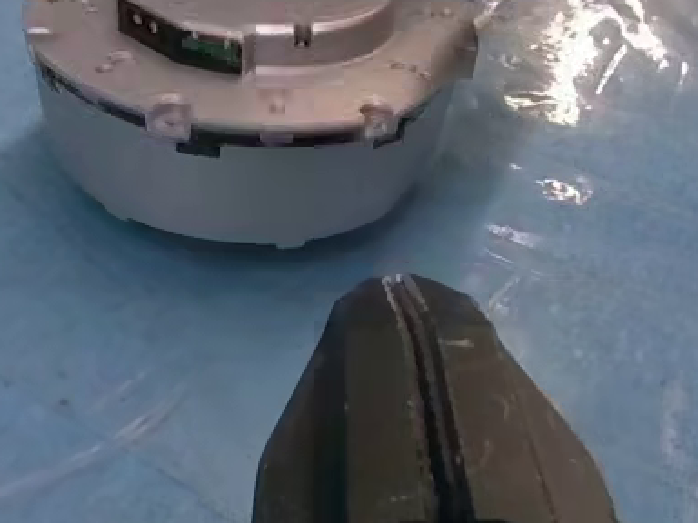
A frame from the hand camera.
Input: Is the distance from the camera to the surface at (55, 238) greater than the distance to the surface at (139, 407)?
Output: yep
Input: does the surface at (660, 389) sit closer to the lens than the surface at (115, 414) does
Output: nope
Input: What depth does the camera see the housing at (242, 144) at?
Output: 12.2 centimeters
